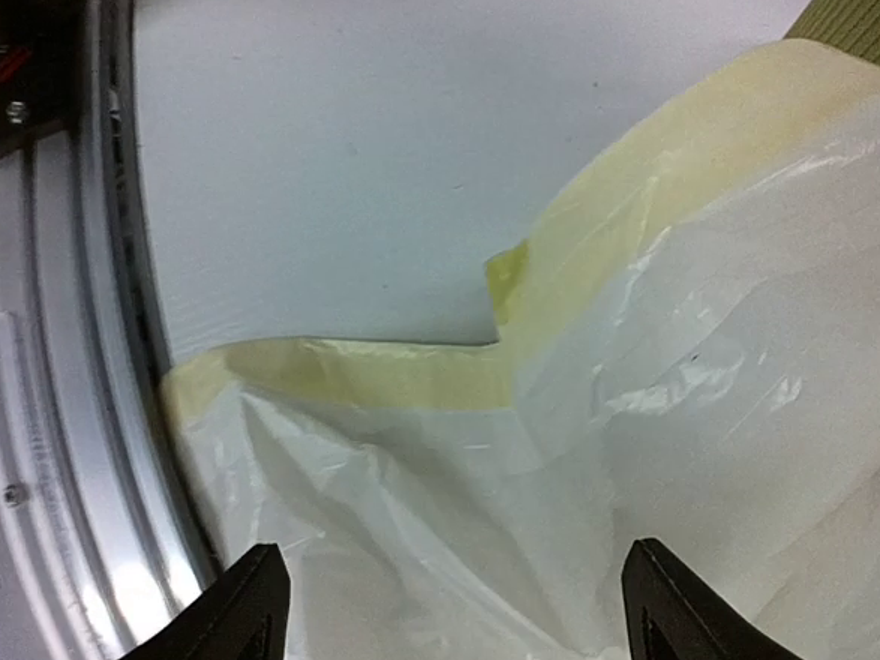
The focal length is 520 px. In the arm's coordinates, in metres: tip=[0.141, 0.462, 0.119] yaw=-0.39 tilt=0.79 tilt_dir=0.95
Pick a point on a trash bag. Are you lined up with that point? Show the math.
Trash bag: pixel (450, 519)
Spot straight below the gripper: (396, 519)
Gap right in the picture ≈ 0.023 m
Gap up in the picture ≈ 0.000 m
Picture right, in the arm's axes = (cos(yaw), sin(yaw)) = (cos(-0.39), sin(-0.39)) = (0.925, -0.380)
Picture up, in the arm's axes = (-sin(yaw), cos(yaw)) = (0.380, 0.925)
Move = gap right * picture right + gap up * picture up = 0.023 * (0.925, -0.380) + 0.000 * (0.380, 0.925) = (0.021, -0.009) m
New position = tip + move = (0.141, 0.462) + (0.021, -0.009) = (0.162, 0.453) m
Distance to move = sqrt(0.021^2 + (-0.009)^2) = 0.023 m
Lined up (within 0.02 m)? 0.023 >= 0.02, so no
